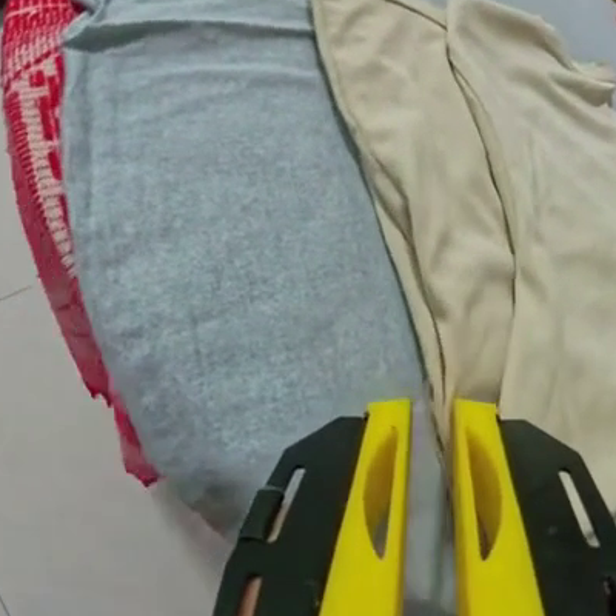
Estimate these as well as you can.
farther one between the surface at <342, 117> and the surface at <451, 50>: The surface at <451, 50>.
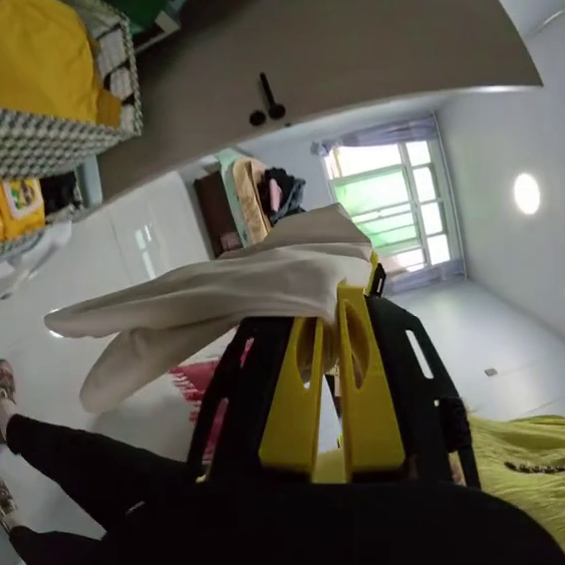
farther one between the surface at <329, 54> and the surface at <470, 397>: The surface at <470, 397>.
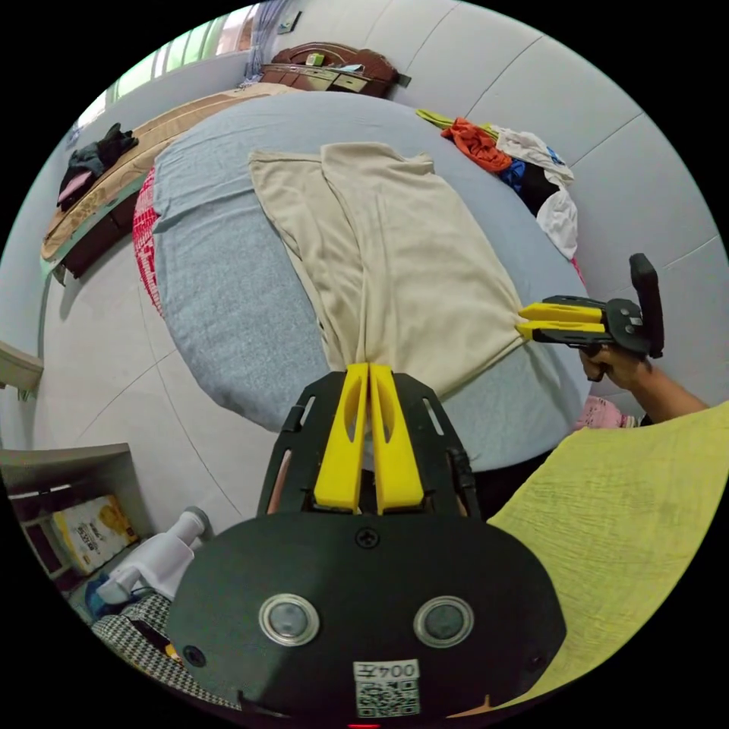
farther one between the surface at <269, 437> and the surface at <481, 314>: The surface at <269, 437>.
